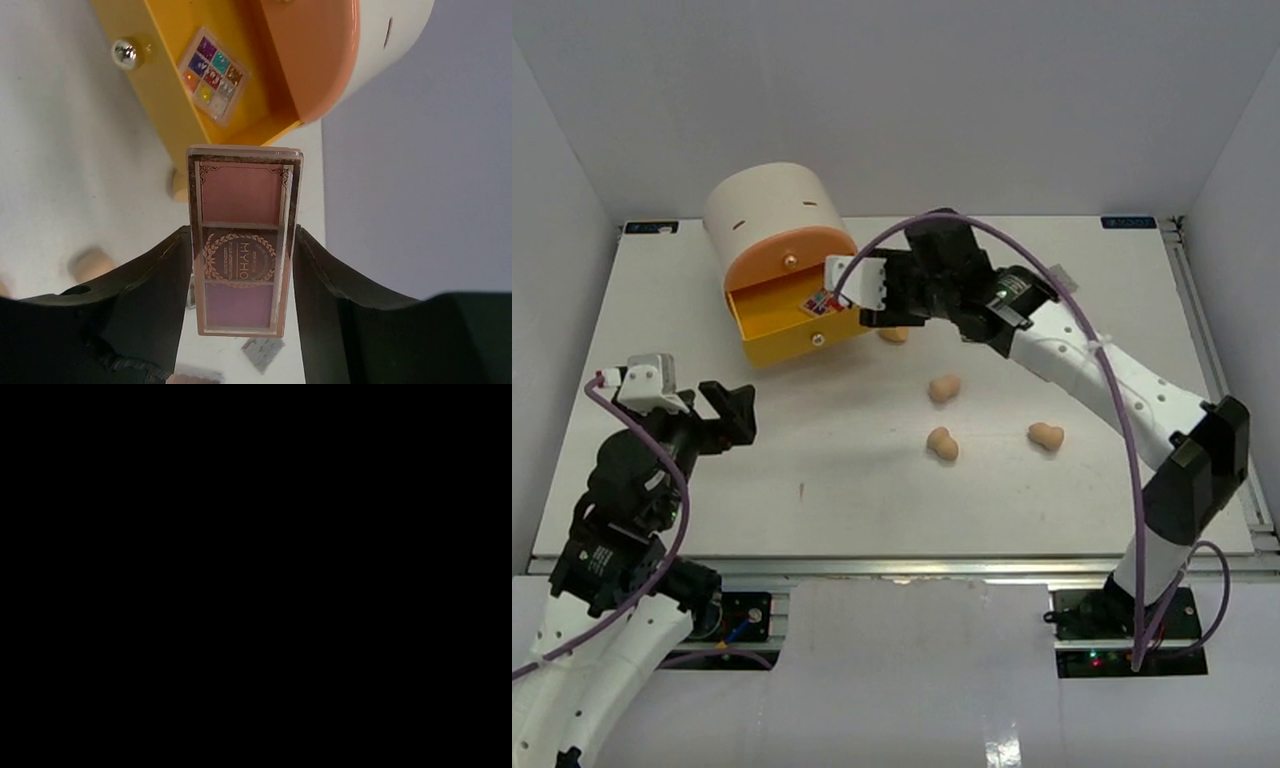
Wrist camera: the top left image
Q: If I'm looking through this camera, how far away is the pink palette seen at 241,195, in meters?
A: about 0.131 m
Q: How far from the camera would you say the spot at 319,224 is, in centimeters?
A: about 61.4 cm
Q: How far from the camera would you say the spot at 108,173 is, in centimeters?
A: about 35.4 cm
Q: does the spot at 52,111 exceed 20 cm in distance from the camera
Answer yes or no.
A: yes
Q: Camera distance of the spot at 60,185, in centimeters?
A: about 32.4 cm
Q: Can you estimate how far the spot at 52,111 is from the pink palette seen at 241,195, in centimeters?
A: about 28.4 cm
